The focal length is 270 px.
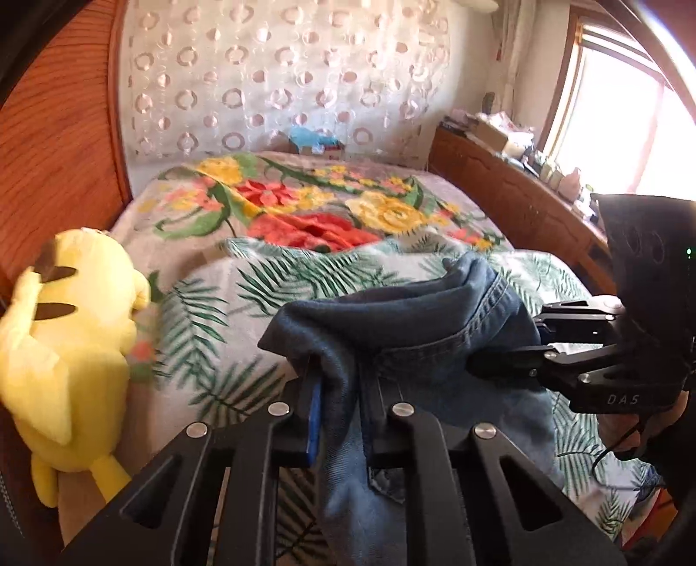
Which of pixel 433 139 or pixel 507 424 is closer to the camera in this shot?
pixel 507 424

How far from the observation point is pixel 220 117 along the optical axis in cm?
132.3

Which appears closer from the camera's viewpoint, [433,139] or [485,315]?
[485,315]

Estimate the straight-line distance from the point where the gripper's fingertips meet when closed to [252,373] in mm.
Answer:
84

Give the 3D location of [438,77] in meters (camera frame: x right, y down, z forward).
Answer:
(0.706, -1.587, 1.415)

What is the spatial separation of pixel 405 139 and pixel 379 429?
211.8 cm

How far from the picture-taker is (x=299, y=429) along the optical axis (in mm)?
73

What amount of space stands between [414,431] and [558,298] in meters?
0.430

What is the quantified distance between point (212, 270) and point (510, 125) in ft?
6.812

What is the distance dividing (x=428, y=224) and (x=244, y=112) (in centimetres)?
136.3

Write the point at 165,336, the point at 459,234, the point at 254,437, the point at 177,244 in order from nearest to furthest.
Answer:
the point at 254,437 < the point at 165,336 < the point at 177,244 < the point at 459,234

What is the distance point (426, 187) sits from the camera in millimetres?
1199

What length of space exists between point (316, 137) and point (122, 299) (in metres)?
1.627

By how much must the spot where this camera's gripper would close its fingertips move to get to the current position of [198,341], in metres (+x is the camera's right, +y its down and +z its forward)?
(-0.112, 0.002, 0.056)

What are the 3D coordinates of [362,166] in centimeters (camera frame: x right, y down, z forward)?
(10.2, -62.6, 123.5)

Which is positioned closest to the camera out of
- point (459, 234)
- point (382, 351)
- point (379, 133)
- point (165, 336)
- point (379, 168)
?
point (382, 351)

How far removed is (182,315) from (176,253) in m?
0.410

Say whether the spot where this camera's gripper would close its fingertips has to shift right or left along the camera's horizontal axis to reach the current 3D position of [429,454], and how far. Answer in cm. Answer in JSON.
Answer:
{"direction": "right", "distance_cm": 2.3}

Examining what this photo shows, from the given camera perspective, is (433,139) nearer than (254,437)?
No

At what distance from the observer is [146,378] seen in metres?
0.321

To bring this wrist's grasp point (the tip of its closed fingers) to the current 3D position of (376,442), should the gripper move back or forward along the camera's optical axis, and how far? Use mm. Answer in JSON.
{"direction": "back", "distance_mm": 62}

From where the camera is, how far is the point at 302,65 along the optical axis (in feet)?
4.032

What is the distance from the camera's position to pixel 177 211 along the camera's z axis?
64.6cm

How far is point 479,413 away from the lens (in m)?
0.127

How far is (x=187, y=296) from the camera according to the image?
0.214 m

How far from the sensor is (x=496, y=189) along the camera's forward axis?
4.638ft

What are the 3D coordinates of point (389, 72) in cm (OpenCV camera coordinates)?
(32.1, -149.6, 135.1)
